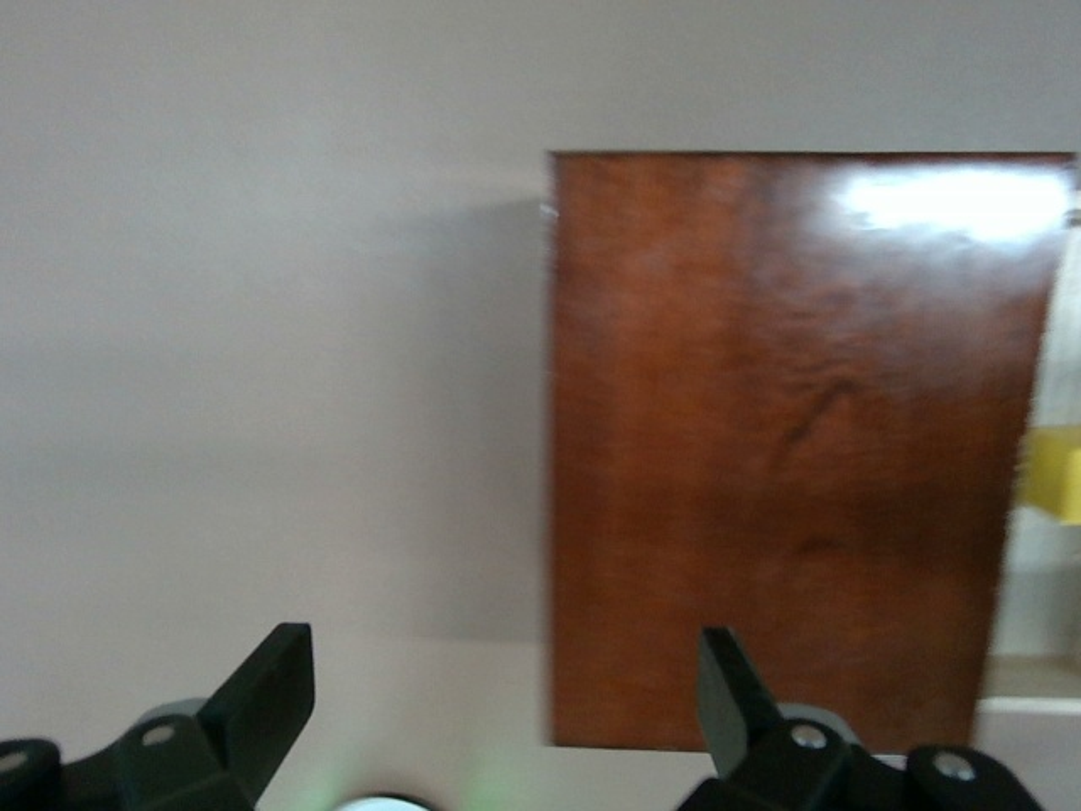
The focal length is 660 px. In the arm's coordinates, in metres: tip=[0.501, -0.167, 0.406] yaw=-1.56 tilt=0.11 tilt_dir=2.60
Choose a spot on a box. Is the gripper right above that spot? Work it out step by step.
Box: pixel (1056, 473)
Going straight down, the gripper lands at: (547, 461)
Error right in the image ≈ 0.318 m
Error up in the image ≈ -0.028 m
Image right, in the arm's axes = (cos(yaw), sin(yaw)) = (cos(-1.56), sin(-1.56)) = (0.011, -1.000)
Image up, in the arm's axes = (-sin(yaw), cos(yaw)) = (1.000, 0.011)
Move = error right × image right + error up × image up = 0.318 × (0.011, -1.000) + (-0.028) × (1.000, 0.011) = (-0.025, -0.318) m
Goal = tip + move = (0.501, -0.167) + (-0.025, -0.318) = (0.476, -0.485) m
Length of the move = √((-0.025)² + (-0.318)²) = 0.319 m
Lined up (within 0.02 m)? 0.319 ≥ 0.02, so no
